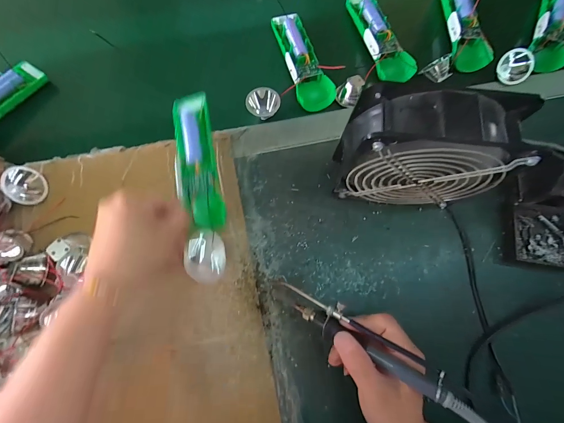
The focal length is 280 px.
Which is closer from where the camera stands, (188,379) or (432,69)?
(188,379)

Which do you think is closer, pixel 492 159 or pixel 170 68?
pixel 492 159

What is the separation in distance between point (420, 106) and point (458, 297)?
0.745ft

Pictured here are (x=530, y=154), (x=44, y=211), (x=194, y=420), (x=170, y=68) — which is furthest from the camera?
(x=170, y=68)

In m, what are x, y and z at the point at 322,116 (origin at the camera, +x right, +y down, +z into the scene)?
(0.053, -0.125, 0.374)

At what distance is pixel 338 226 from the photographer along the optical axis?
34.3 cm

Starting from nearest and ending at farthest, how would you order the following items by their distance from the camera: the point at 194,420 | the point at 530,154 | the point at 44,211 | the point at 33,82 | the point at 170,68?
the point at 530,154 < the point at 194,420 < the point at 44,211 < the point at 33,82 < the point at 170,68

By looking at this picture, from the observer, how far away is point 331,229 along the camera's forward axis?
342 millimetres

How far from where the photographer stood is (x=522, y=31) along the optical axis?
40.7 centimetres

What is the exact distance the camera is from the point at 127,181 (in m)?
0.34

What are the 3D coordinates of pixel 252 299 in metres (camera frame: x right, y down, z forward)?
(-0.033, 0.098, 0.314)

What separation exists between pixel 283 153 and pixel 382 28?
0.21m

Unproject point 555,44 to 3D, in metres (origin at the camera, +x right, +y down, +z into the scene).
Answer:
(0.341, -0.209, 0.358)

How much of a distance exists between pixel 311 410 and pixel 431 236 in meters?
0.23

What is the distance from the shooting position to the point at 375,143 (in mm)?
220

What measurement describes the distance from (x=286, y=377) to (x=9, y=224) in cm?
35.8

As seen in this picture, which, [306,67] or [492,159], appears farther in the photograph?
[306,67]

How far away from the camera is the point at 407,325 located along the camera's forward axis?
1.050 ft

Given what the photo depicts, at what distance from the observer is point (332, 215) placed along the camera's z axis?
345 mm

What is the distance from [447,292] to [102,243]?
356mm

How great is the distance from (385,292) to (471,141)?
187 millimetres

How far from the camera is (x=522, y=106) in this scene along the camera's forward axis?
22.3cm

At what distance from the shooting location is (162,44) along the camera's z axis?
1.803 feet
